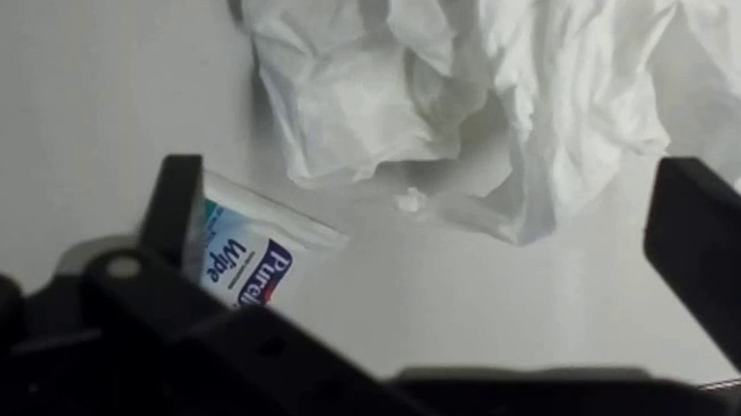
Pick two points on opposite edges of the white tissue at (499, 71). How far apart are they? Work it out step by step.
Physical size ~ 12.3 cm
Edges: (277, 123), (726, 19)
Size in the image = sqrt((726 - 277)**2 + (123 - 19)**2) = 461 px
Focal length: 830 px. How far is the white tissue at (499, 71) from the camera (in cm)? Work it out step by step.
Distance = focal length * physical size / size in the image = 830 * 12.3 / 461 = 22.1 cm
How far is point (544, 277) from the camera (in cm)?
28.2
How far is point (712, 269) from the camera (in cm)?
13.7
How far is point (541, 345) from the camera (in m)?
0.29
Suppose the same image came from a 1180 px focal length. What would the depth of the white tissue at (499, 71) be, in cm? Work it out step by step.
Distance = focal length * physical size / size in the image = 1180 * 12.3 / 461 = 31.5 cm
